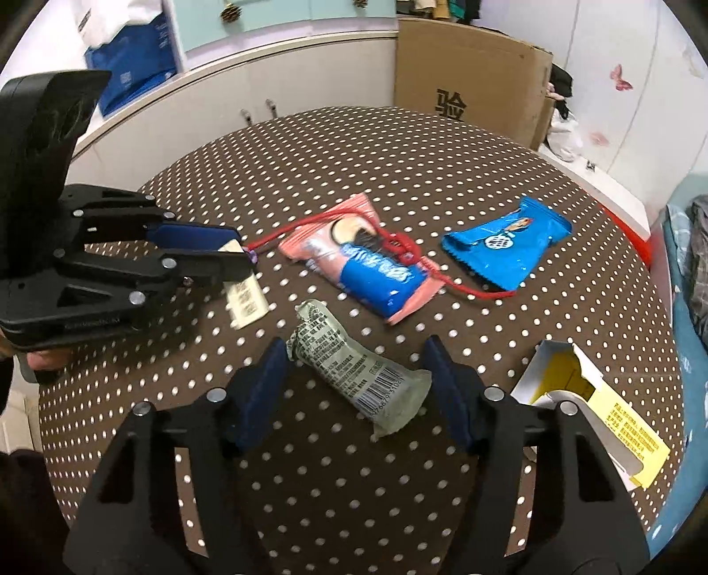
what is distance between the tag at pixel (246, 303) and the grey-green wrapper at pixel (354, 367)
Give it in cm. I'd say 7.2 cm.
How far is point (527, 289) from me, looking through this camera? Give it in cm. 14.1 cm from the camera.
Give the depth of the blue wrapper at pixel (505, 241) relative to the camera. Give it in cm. 15.4 cm or so.
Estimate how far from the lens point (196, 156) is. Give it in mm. It's roughly 255 mm from the lens.
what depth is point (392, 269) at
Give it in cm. Its depth is about 12.7 cm.
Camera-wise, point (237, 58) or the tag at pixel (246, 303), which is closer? I'd say the tag at pixel (246, 303).
